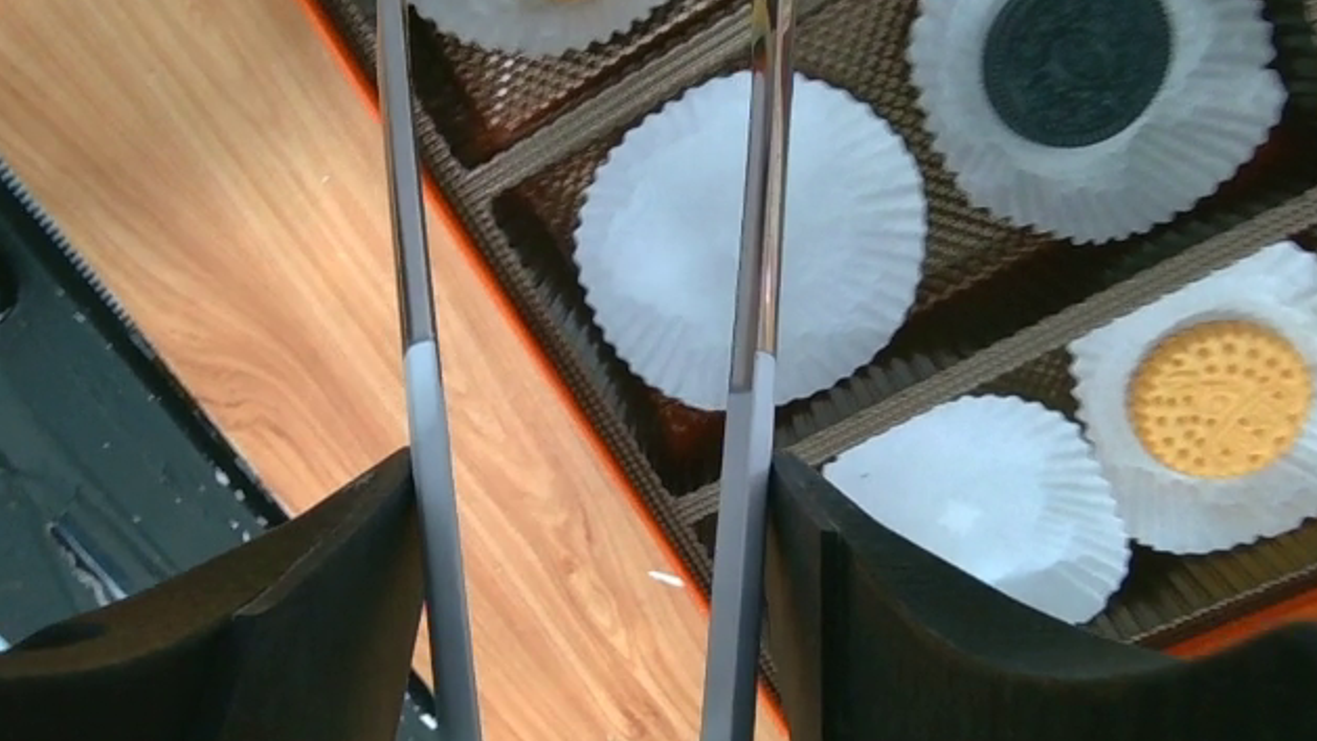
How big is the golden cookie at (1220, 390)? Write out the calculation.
Actual size ~ 4.8 cm
Endpoints: (1220, 323), (1220, 478)
Size in the image = 478 - 323 = 155 px
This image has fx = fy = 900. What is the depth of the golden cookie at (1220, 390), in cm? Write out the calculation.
Distance from the camera = focal length * actual size / size in the image = 900 * 4.8 / 155 = 27.9 cm
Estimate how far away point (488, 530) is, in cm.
30.8
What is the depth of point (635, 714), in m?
0.333
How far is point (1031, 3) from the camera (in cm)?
22.9
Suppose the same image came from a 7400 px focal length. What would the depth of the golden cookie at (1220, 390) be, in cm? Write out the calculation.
Distance from the camera = focal length * actual size / size in the image = 7400 * 4.8 / 155 = 229.2 cm
